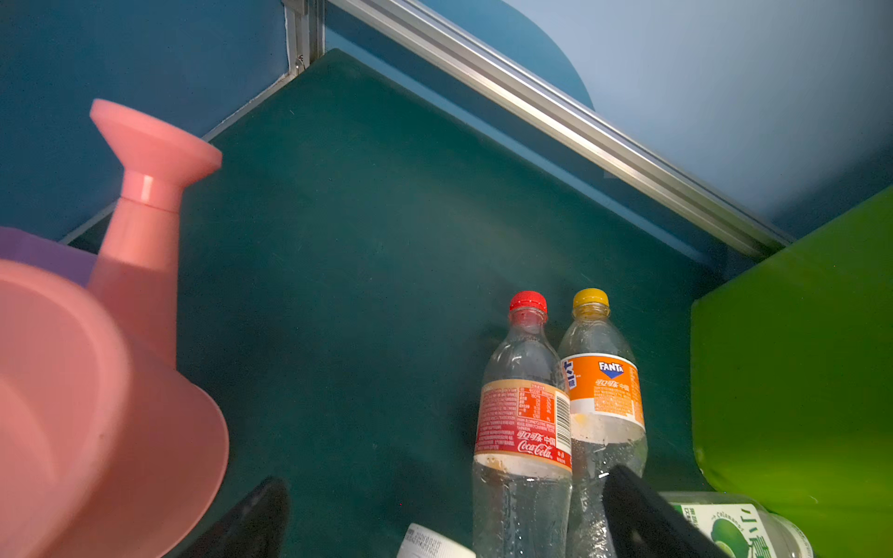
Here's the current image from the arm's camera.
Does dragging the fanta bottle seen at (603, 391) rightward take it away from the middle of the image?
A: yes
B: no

A

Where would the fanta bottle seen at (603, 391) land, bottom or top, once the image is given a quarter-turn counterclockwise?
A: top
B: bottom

A

